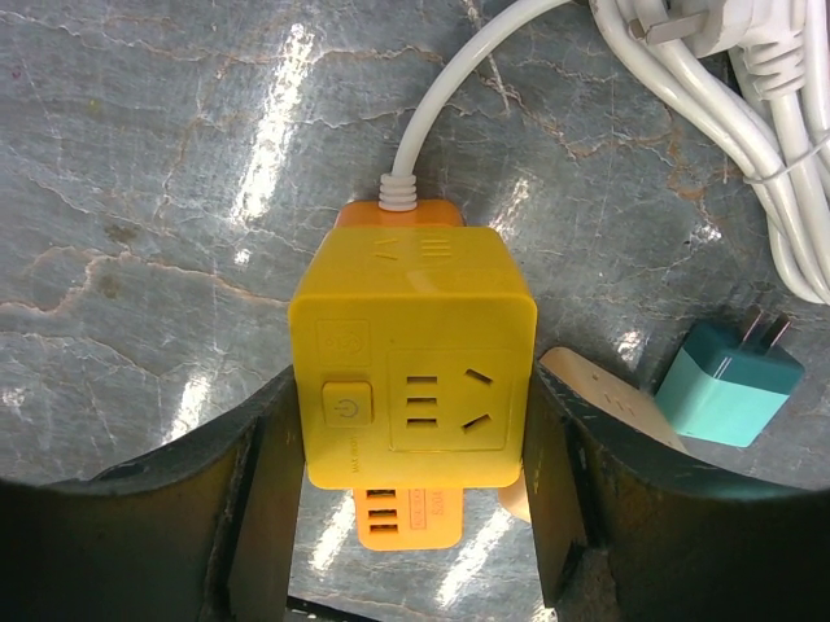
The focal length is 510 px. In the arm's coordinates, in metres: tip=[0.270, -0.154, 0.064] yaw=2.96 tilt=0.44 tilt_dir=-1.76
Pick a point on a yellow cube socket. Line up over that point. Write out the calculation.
Yellow cube socket: pixel (413, 318)
Spot straight below the gripper: (416, 376)
Offset right in the image: about 0.000 m
Offset up in the image: about 0.029 m
Image right, in the arm's axes = (cos(yaw), sin(yaw)) = (cos(2.96), sin(2.96)) = (-0.984, 0.181)
Image up, in the arm's axes = (-sin(yaw), cos(yaw)) = (-0.181, -0.984)
Move = offset right * image right + offset up * image up = 0.000 * (-0.984, 0.181) + 0.029 * (-0.181, -0.984) = (-0.005, -0.029) m
Target = tip + move = (0.270, -0.154) + (-0.005, -0.029) = (0.265, -0.183) m
Distance to move = sqrt((-0.005)^2 + (-0.029)^2) = 0.029 m
Lined up to begin with (within 0.02 m)? 0.029 >= 0.02, so no
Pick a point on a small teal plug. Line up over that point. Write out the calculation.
Small teal plug: pixel (728, 382)
Spot straight below the gripper: (416, 376)
Offset right in the image: about 0.126 m
Offset up in the image: about -0.033 m
Image right, in the arm's axes = (cos(yaw), sin(yaw)) = (cos(2.96), sin(2.96)) = (-0.984, 0.181)
Image up, in the arm's axes = (-sin(yaw), cos(yaw)) = (-0.181, -0.984)
Move = offset right * image right + offset up * image up = 0.126 * (-0.984, 0.181) + (-0.033) * (-0.181, -0.984) = (-0.118, 0.055) m
Target = tip + move = (0.270, -0.154) + (-0.118, 0.055) = (0.152, -0.099) m
Distance to move = sqrt((-0.118)^2 + 0.055^2) = 0.130 m
Lined up to begin with (within 0.02 m)? 0.130 >= 0.02, so no
